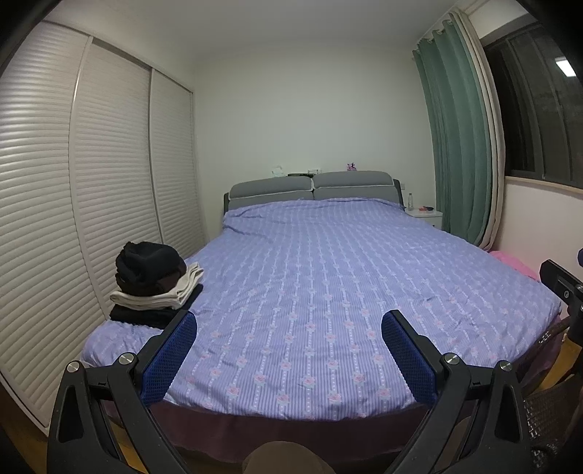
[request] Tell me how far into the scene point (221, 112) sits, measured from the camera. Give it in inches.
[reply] 94.2 inches
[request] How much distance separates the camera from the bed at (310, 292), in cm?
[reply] 76.6 centimeters
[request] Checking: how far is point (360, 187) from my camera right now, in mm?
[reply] 2237 millimeters
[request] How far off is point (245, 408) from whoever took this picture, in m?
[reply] 0.380 meters
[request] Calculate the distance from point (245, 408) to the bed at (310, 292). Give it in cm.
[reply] 45.9 centimeters
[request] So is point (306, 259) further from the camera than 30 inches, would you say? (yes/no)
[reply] yes
